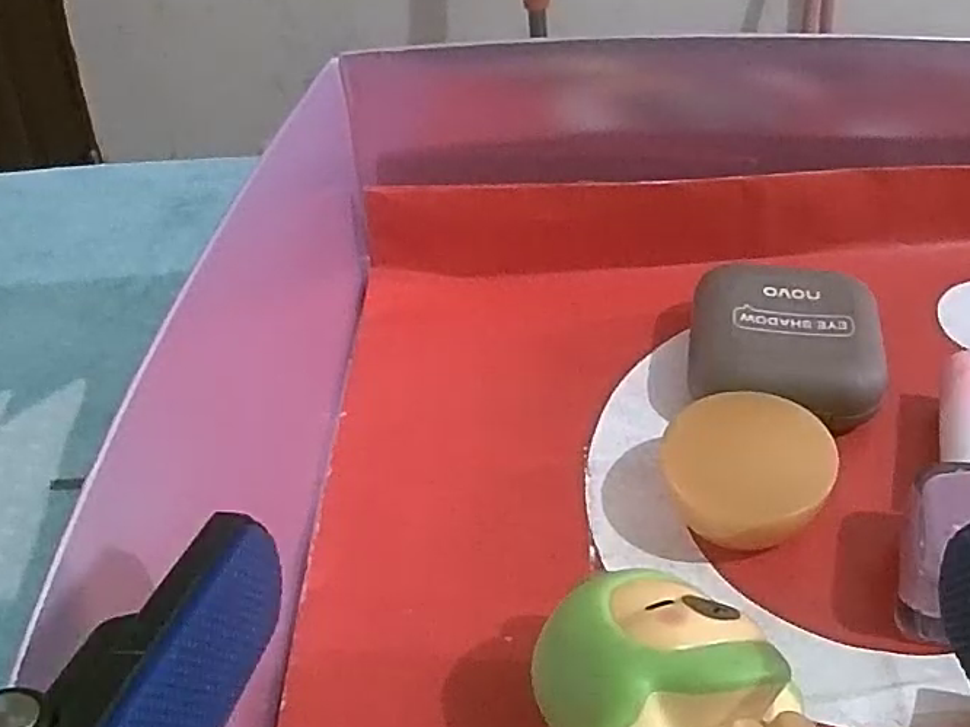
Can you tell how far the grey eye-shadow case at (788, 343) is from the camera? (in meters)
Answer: about 0.210 meters
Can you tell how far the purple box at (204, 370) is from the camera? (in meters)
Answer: about 0.147 meters
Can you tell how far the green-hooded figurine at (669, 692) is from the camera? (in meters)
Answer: about 0.118 meters
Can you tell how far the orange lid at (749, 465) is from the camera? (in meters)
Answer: about 0.183 meters
